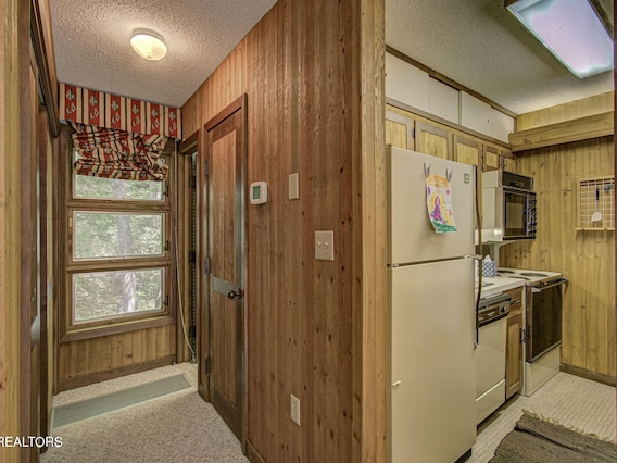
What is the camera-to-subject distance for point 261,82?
1.89m

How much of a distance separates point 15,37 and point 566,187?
415 cm

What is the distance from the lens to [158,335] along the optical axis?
328 cm

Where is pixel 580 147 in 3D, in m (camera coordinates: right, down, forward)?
(2.70, -0.84, 3.14)

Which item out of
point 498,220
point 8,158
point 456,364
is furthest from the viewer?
point 498,220

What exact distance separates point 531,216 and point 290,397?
2.97m

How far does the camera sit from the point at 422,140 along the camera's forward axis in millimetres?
2318

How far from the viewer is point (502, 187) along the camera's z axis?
9.14 feet

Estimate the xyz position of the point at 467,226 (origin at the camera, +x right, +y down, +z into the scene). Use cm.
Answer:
(92, -3, 184)

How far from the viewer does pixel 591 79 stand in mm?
2756

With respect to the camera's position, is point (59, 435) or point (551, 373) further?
point (551, 373)

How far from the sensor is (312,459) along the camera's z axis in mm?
1459

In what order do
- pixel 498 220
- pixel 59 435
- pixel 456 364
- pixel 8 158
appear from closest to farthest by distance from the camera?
1. pixel 8 158
2. pixel 456 364
3. pixel 59 435
4. pixel 498 220

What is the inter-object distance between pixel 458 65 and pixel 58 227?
356 cm

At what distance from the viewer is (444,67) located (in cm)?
245

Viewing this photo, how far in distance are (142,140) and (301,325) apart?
2.59 metres

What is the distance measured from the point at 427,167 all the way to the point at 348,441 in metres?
1.26

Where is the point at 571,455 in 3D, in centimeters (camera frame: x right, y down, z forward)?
(164, 140, 197)

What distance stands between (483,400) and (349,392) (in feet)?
4.91

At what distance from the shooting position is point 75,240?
2.92m

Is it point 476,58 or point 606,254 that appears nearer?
point 476,58

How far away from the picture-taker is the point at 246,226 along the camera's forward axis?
2069 millimetres

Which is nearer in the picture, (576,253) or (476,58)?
(476,58)
